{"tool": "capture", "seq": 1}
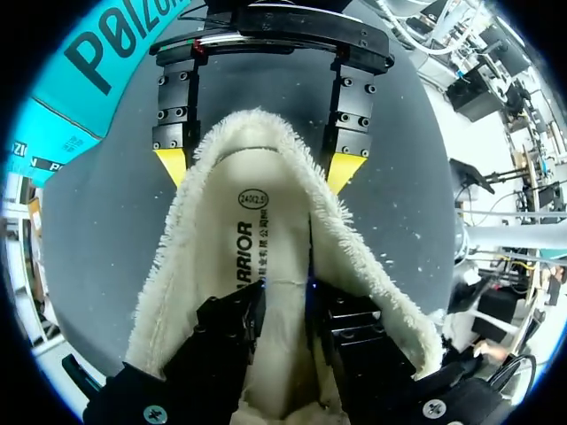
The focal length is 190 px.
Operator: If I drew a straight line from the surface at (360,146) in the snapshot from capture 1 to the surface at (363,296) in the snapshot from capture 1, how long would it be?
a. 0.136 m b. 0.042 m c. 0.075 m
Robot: c
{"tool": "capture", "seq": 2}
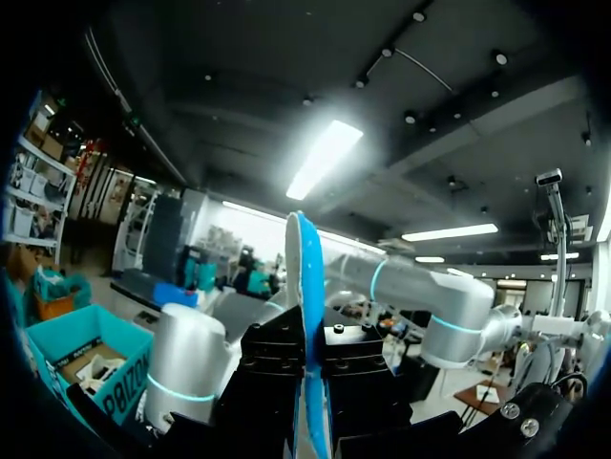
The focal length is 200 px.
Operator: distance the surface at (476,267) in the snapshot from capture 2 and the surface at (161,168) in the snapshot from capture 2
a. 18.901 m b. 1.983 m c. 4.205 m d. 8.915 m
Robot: d
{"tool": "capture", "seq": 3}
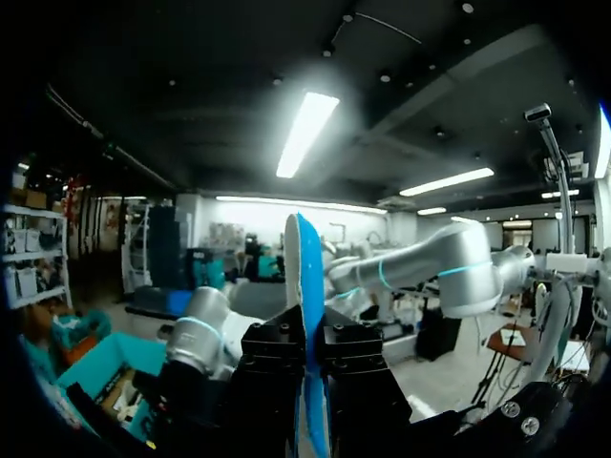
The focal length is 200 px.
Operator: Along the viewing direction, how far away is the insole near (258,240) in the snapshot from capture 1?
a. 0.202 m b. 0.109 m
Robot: b
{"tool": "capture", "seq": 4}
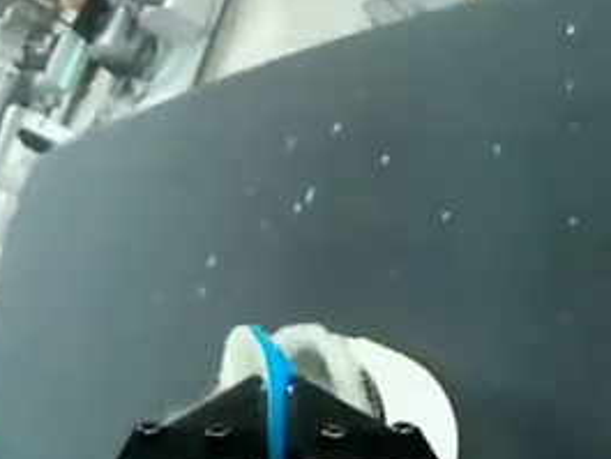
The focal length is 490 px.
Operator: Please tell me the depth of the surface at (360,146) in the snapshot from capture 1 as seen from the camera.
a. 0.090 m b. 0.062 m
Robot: a
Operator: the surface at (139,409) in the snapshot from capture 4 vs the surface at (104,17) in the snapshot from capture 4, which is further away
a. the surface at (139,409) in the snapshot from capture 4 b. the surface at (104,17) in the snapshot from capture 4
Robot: b
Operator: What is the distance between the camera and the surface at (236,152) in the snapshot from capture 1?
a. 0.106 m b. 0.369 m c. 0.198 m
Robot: a
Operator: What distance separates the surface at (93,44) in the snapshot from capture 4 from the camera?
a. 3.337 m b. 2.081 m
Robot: b
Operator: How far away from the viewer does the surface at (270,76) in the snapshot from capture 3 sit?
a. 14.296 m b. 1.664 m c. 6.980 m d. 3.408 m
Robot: b
